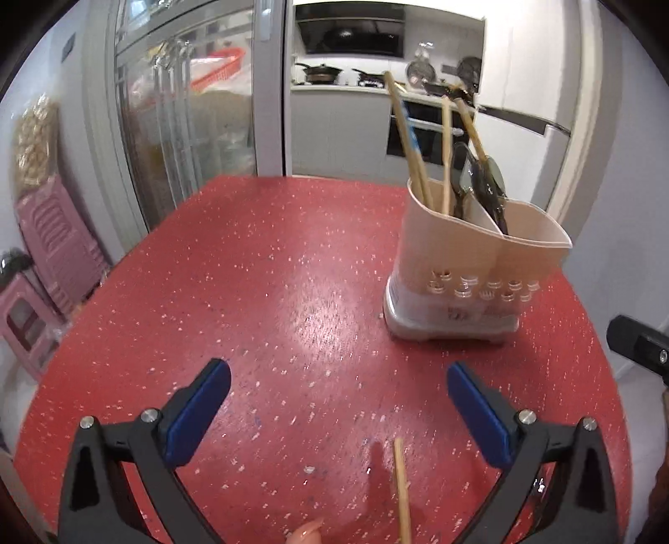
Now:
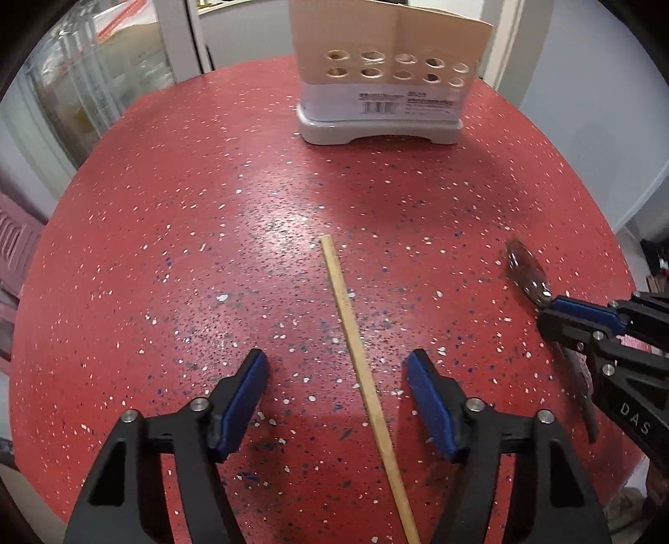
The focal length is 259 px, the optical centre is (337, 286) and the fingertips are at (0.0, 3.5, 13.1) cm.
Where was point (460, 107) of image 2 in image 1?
[521, 311]
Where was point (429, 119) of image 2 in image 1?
[494, 326]
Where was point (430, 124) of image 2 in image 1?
[493, 330]
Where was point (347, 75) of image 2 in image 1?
[444, 290]
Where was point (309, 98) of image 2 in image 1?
[406, 300]
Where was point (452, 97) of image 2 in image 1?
[518, 308]
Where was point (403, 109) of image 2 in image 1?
[477, 319]
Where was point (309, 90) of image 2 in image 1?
[409, 295]
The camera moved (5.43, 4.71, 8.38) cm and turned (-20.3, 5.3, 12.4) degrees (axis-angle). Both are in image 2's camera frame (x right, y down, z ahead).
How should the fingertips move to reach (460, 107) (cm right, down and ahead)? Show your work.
In image 1: (521, 311)
Lens distortion: too large to triangulate
Estimated depth ≈ 14.2 cm
Right of the camera ≈ 9.1 cm
Down from the camera ≈ -13.2 cm
Offset = (right, down, depth) - fingertips = (9.1, -13.2, 14.2) - (0.0, 3.5, 13.1) = (9.1, -16.7, 1.1) cm
If I closed now, would that point be between the fingertips? no
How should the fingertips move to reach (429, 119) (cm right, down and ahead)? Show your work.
In image 1: (494, 326)
Lens distortion: too large to triangulate
Estimated depth ≈ 15.2 cm
Right of the camera ≈ 6.7 cm
Down from the camera ≈ -12.1 cm
Offset = (right, down, depth) - fingertips = (6.7, -12.1, 15.2) - (0.0, 3.5, 13.1) = (6.7, -15.6, 2.1) cm
If I closed now, would that point be between the fingertips? no
